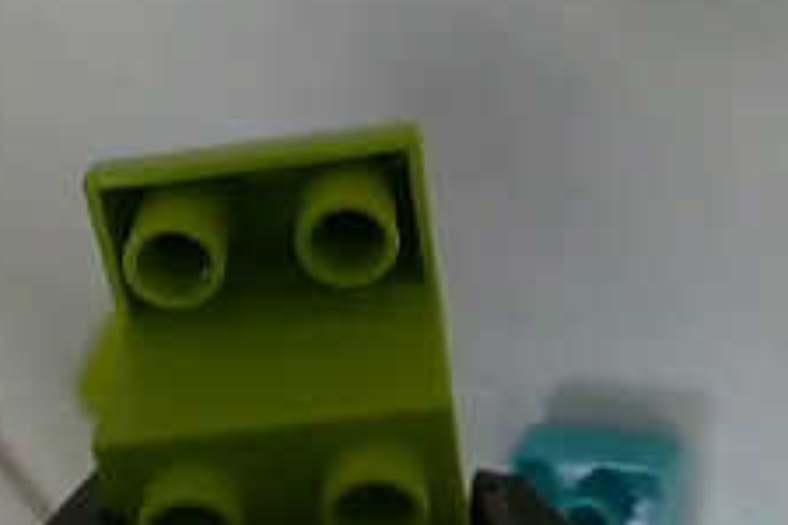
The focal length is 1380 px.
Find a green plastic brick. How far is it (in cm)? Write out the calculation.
Position in the image: (278, 439)
Opposite edges: (97, 443), (448, 399)
Apparent size = √((448 − 97)² + (443 − 399)²) = 354 px
Actual size ≈ 3.1 cm
Depth = focal length × actual size / apparent size = 1380 × 3.1 / 354 = 12.1 cm
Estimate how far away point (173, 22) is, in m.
0.309
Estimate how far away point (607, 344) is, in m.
0.285
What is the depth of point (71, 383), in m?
0.341
